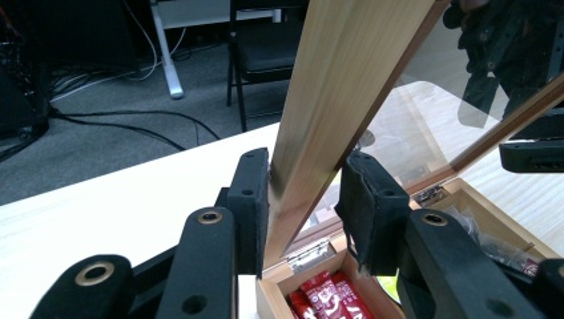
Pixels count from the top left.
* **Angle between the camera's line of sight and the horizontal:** 44°
